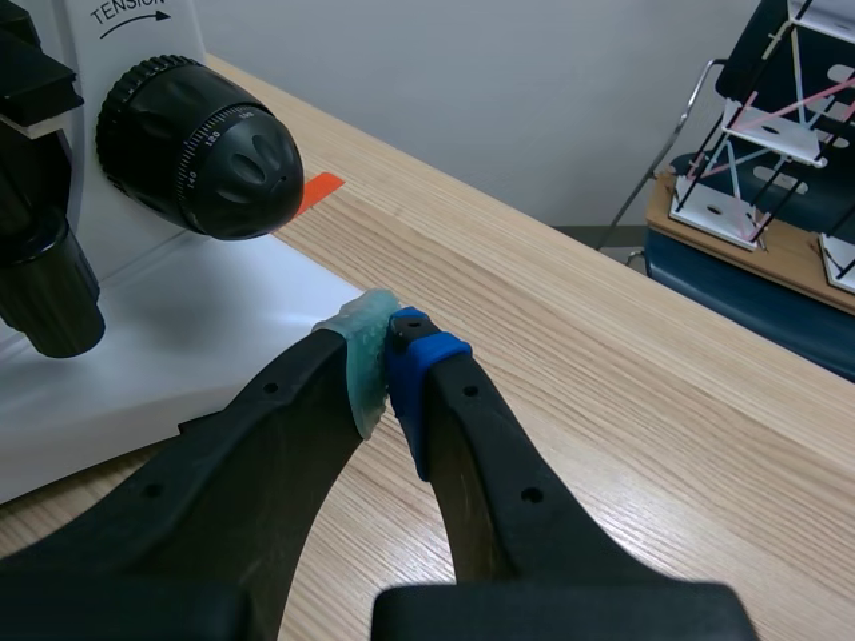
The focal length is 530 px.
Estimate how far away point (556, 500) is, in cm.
6.7
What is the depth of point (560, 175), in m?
1.263
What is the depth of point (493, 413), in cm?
8.5
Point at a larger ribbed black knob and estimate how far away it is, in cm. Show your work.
Pixel: (167, 112)
Edge pixels: (107, 94), (297, 210)
Size in the image = √((297 - 107)² + (210 - 94)²) = 223 px
True size ≈ 7.1 cm
Depth = focal length · true size / size in the image = 530 · 7.1 / 223 = 16.9 cm
